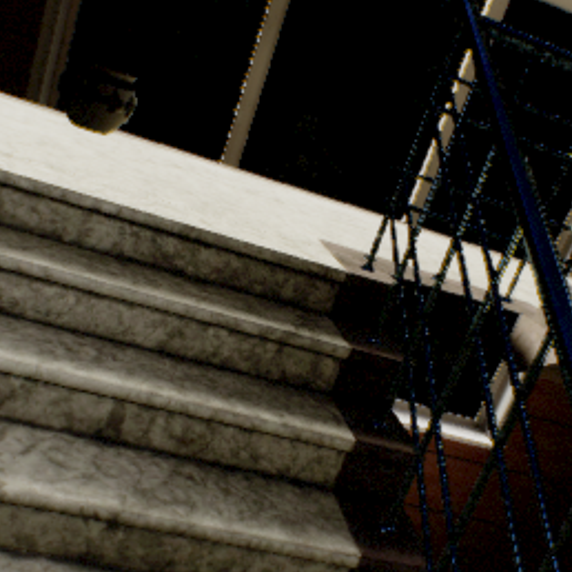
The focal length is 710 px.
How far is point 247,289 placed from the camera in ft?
8.05

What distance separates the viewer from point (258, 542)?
169cm

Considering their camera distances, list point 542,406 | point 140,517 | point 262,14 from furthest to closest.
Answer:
point 542,406 → point 262,14 → point 140,517

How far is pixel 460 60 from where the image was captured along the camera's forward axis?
4956mm

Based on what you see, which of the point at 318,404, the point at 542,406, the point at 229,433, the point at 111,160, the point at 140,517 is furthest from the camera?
the point at 542,406

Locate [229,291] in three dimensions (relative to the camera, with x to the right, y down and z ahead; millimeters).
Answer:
(-197, 26, 2399)

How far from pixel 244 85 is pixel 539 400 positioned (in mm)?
3313

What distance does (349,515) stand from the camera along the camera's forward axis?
1.94 m

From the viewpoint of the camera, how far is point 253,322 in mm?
2157

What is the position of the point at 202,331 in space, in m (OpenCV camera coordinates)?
(-0.26, 0.15, 2.16)

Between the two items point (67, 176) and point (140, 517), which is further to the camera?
point (67, 176)

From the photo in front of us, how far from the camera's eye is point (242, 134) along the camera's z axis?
4.78 metres

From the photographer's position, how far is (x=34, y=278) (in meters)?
2.03

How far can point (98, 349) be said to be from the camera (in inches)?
79.2

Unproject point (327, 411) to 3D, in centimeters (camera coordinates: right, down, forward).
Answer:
(12, 39, 214)

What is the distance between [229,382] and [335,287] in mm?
602

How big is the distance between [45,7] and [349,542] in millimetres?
3693

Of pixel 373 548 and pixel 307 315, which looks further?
pixel 307 315

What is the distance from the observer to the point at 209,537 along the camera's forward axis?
5.46ft

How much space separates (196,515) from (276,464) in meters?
0.37

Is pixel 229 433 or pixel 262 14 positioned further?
pixel 262 14

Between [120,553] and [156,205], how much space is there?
1231mm

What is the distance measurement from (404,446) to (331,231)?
4.76ft
